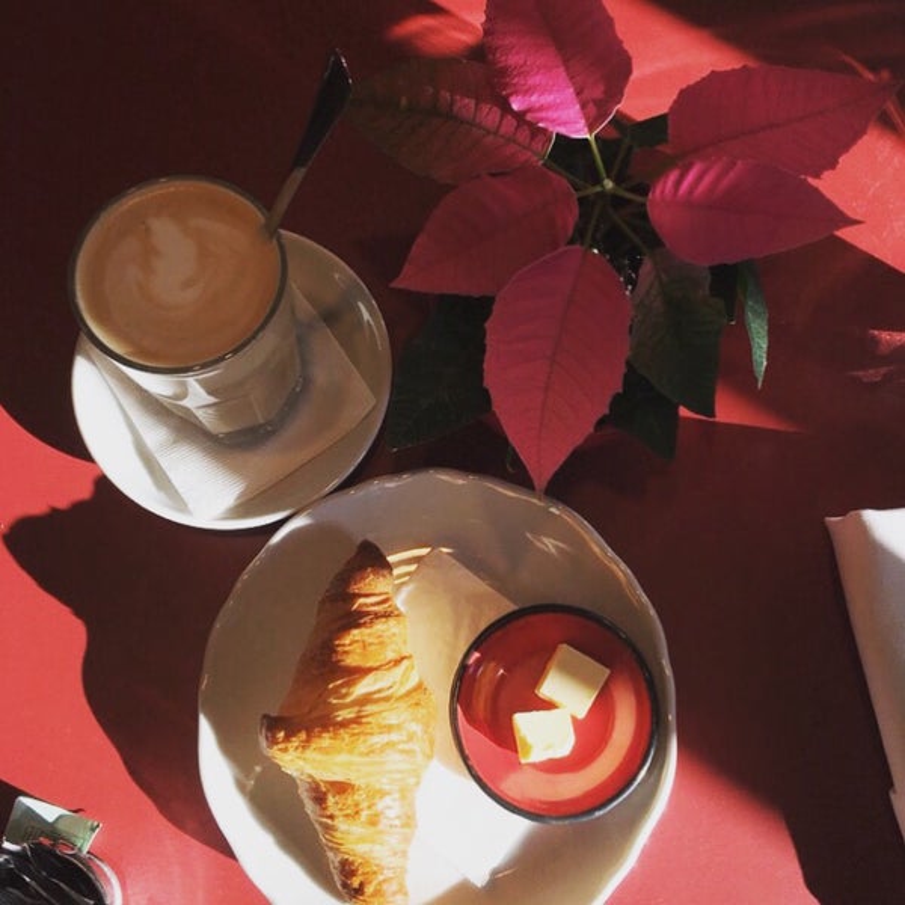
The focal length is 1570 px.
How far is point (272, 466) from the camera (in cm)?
67.1
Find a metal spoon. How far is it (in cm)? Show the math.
Pixel: (314, 133)
Endpoints: (269, 234), (344, 61)
Size in pixels = √((344 − 269)² + (234 − 61)²) = 189 px
Actual size ≈ 7.1 cm
Distance = focal length × actual size / size in pixels = 1570 × 7.1 / 189 = 59.0 cm
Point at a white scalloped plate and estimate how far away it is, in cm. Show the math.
Pixel: (285, 620)
Endpoints: (199, 715), (661, 638)
Size in pixels = √((661 − 199)² + (715 − 638)²) = 468 px
Actual size ≈ 19.9 cm
Distance = focal length × actual size / size in pixels = 1570 × 19.9 / 468 = 66.8 cm
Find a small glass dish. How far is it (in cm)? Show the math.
Pixel: (596, 732)
Endpoints: (498, 619), (608, 809)
Size in pixels = √((608 − 498)² + (809 − 619)²) = 220 px
Actual size ≈ 9.1 cm
Distance = focal length × actual size / size in pixels = 1570 × 9.1 / 220 = 64.9 cm
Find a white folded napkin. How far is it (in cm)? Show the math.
Pixel: (445, 779)
Endpoints: (436, 549), (475, 884)
Size in pixels = √((475 − 436)² + (884 − 549)²) = 337 px
Actual size ≈ 14.4 cm
Distance = focal length × actual size / size in pixels = 1570 × 14.4 / 337 = 67.1 cm
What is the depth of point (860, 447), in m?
0.687
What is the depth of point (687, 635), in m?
0.675
